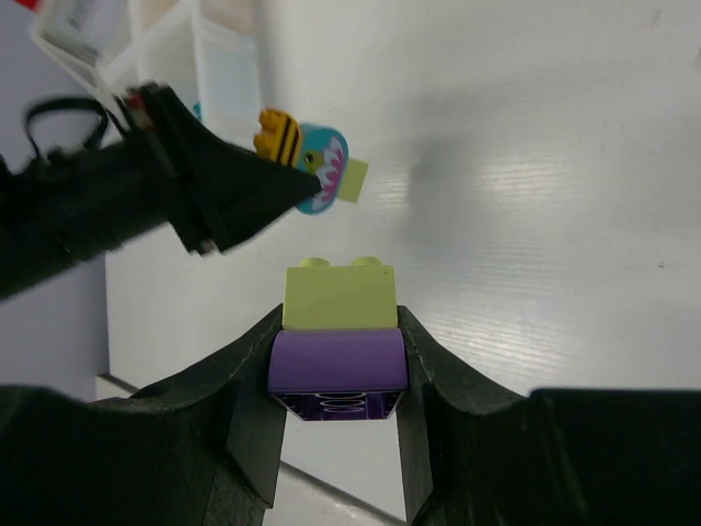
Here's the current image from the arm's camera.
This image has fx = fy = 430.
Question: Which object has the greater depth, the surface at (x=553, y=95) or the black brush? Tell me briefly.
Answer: The camera can't see the black brush from here.

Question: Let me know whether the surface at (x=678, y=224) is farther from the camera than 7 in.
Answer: Yes

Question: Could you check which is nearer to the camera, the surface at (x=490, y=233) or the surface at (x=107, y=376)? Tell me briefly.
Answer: That's the surface at (x=490, y=233).

